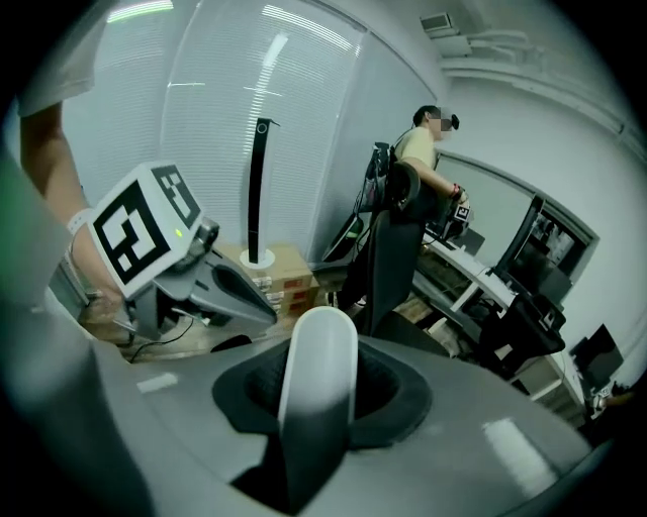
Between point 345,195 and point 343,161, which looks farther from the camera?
point 345,195

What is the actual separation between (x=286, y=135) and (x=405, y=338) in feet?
4.770

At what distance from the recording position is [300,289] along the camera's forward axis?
1.092 m

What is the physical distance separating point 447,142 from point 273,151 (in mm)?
2171

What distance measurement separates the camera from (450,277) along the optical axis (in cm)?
237.8

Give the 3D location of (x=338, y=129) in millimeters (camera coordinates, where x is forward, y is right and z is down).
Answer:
(970, 114, -1010)

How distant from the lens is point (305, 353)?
0.275ft

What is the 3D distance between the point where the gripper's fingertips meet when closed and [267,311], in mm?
94

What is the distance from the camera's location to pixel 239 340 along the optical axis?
70.3 cm

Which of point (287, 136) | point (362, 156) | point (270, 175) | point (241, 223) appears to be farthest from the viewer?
point (362, 156)

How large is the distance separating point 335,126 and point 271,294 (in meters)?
1.331

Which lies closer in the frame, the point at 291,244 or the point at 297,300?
the point at 297,300

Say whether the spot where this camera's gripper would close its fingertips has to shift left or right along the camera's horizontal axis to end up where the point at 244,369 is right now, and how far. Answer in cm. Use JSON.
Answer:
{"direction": "left", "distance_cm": 3.0}

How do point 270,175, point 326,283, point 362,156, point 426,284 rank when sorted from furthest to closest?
point 426,284 > point 326,283 > point 362,156 > point 270,175

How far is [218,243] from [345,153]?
4.126ft

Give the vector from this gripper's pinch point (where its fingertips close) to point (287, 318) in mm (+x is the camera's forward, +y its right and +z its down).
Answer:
(1060, -280, 418)

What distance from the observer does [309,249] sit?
1.556 m

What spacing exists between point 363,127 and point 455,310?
1797 mm

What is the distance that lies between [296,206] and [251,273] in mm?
652

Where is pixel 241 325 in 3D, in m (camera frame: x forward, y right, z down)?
(0.144, -0.088, 0.070)

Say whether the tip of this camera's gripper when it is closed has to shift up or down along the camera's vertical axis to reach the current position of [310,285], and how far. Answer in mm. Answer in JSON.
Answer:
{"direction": "down", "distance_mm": 135}

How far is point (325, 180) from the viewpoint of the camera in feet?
3.902

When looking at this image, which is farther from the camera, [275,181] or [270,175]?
[275,181]

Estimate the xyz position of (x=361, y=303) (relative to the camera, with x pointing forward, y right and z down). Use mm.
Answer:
(1472, 379, 435)

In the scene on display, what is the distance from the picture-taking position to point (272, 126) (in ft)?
1.873

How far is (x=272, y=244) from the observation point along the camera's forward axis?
4.096ft

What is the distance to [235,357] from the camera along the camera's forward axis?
0.062 meters
